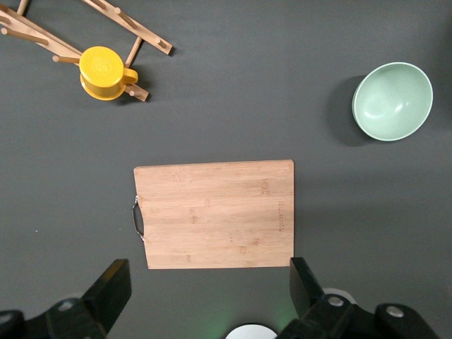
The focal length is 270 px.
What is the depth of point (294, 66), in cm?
52.3
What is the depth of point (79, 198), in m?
0.60
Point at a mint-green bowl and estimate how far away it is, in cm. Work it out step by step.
Position in the image: (393, 99)
Endpoints: (367, 75), (419, 127)
Size in the image = √((419 − 367)² + (127 − 75)²) = 74 px
Actual size ≈ 13.3 cm
Depth = focal length × actual size ÷ size in the image = 270 × 13.3 ÷ 74 = 48.5 cm
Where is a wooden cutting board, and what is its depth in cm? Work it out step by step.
Position in the image: (220, 215)
Endpoints: (143, 218), (293, 212)
Size in the image = √((293 − 143)² + (218 − 212)²) = 150 px
Actual size ≈ 32.6 cm
Depth = focal length × actual size ÷ size in the image = 270 × 32.6 ÷ 150 = 58.7 cm
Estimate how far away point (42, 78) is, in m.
0.55
